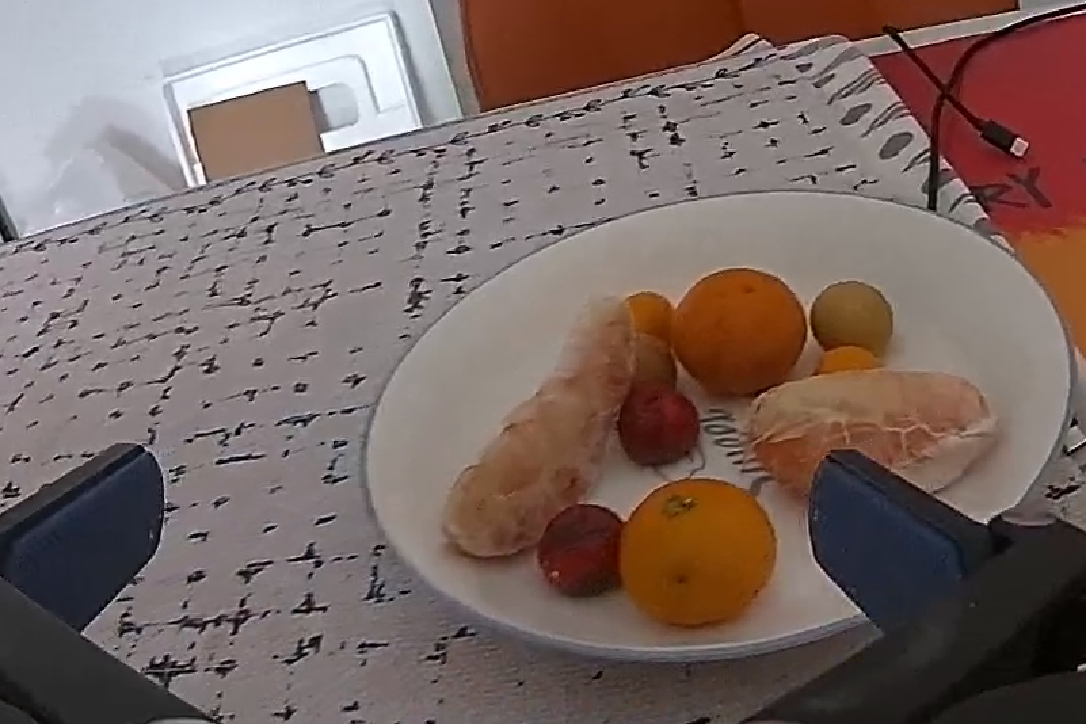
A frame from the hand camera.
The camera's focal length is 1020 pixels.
Input: In a NumPy image array indexed as img[row, col] with row 0 at the top, is the row index of the round orange fruit seen at x=740, y=323 smaller than that of the small orange seen at x=696, y=549?
Output: yes
Input: Measuring distance in pixels from the image's bottom edge, which of the round orange fruit seen at x=740, y=323 or the small orange seen at x=696, y=549 is closer?
Output: the small orange
